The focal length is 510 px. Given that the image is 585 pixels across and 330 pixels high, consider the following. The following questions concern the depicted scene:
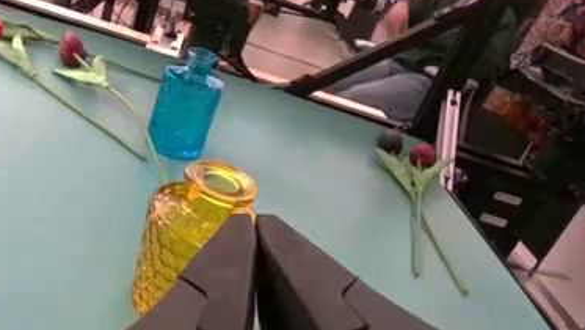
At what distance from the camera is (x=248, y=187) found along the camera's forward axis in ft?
0.978

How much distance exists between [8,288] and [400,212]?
431mm

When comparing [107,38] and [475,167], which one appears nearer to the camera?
[107,38]

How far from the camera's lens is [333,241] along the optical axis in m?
0.496

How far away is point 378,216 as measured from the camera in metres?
0.577

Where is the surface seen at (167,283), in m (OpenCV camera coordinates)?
(-0.073, 0.069, 0.290)

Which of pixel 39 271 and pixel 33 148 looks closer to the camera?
pixel 39 271

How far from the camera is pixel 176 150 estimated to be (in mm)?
512

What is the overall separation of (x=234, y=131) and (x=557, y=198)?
0.587 meters

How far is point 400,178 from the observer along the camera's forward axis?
0.689 meters

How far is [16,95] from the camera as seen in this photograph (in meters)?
0.500

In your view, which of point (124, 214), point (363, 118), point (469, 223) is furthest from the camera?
point (363, 118)

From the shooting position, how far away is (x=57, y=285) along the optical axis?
0.311m

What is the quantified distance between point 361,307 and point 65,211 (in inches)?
14.13

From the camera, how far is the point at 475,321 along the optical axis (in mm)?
472

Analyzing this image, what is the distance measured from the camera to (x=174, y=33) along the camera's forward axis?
2.883 feet

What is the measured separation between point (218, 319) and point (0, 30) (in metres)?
0.682

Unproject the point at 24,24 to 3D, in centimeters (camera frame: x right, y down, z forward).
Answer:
(-38.4, -20.2, 67.3)

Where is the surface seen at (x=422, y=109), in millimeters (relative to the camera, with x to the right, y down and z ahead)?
(200, -89, 842)

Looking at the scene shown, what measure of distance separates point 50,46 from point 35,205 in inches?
14.23

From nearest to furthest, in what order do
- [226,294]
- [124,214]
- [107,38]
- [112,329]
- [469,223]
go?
[226,294] < [112,329] < [124,214] < [469,223] < [107,38]

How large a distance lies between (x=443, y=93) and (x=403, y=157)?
145 mm

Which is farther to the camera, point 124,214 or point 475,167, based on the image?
point 475,167
